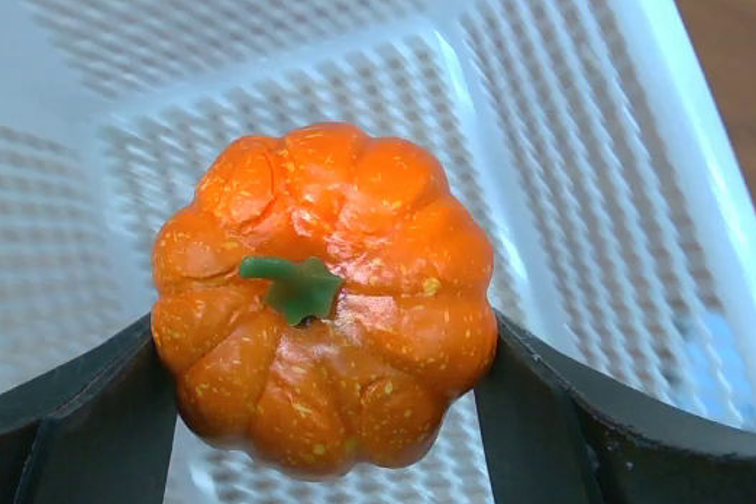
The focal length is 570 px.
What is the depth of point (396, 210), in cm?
11.6
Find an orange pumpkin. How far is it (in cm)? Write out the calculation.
Location: (323, 271)
Opposite edges: (313, 124), (332, 477)
Apparent span = √((332 − 313)² + (477 − 124)²) = 354 px
Real span ≈ 7.4 cm
Depth = focal length × real span / apparent span = 570 × 7.4 / 354 = 11.9 cm
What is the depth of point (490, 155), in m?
0.279
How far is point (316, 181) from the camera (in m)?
0.118
